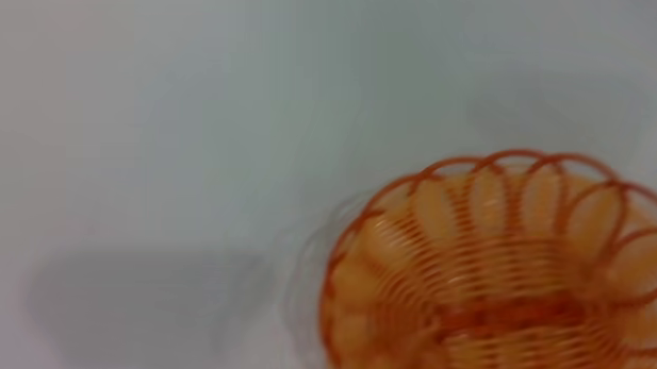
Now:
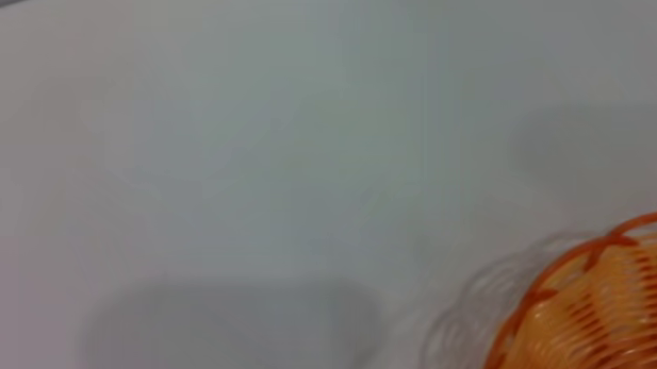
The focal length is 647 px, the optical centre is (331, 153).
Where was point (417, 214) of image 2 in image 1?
[300, 160]
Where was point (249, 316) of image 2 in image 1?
[168, 234]
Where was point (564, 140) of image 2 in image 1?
[415, 105]
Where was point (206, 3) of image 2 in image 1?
out of view
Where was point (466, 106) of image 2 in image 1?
[344, 77]
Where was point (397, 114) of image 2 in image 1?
[289, 82]
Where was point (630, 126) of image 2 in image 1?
[465, 94]
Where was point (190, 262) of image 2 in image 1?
[121, 194]
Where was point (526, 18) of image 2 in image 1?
[395, 7]
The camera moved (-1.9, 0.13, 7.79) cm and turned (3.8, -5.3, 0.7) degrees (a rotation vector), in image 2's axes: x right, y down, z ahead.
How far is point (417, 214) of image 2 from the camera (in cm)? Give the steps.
Same point in image 1: (300, 160)
Lens distortion: small
Corrected for the turn = (300, 160) rotated by (-3.8, 5.3, -0.7) degrees = (360, 203)
Disparity in x = 360 - 417 = -57 px
Pixels from centre = 360 - 331 = 29 px
Depth = (focal length × move right - pixels from centre × move ahead) / disparity = (647 × (-1.9) - 29 × 7.79) / (-57) = (-1229.3 - 225.91) / (-57) = -1455.21 / (-57) = 25.5 cm
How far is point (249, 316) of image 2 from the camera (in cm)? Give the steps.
Same point in image 1: (168, 234)
Lens distortion: small
Corrected for the turn = (168, 234) rotated by (-3.8, 5.3, -0.7) degrees = (230, 278)
Disparity in y = 278 - 316 = -38 px
Pixels from centre = 278 - 153 = 125 px
Depth = (focal length × move down - pixels from centre × move ahead) / disparity = (647 × 0.13 - 125 × 7.79) / (-38) = (84.11 - 973.75) / (-38) = -889.64 / (-38) = 23.4 cm
